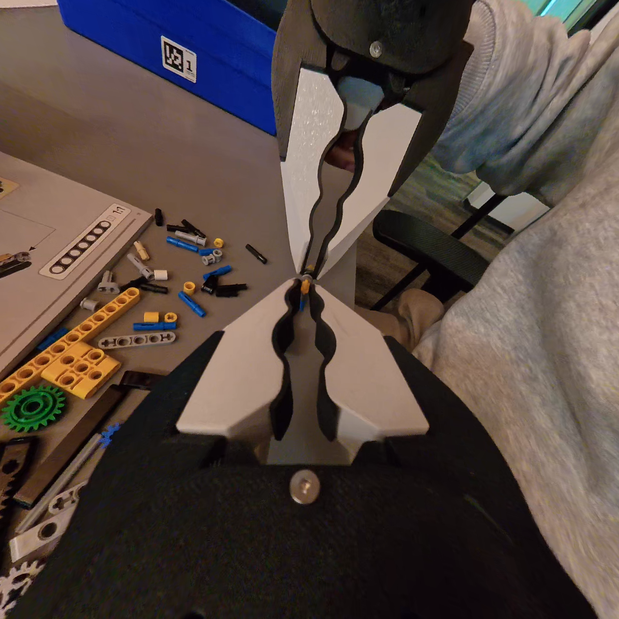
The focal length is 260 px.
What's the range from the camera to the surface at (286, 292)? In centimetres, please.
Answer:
approx. 12cm
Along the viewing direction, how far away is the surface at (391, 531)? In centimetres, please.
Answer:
approx. 4cm
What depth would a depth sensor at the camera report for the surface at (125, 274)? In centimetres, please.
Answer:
approx. 18cm
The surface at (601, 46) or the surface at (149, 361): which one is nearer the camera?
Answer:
the surface at (149, 361)
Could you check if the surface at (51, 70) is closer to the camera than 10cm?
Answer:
no
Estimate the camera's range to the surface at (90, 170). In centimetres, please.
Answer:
approx. 22cm
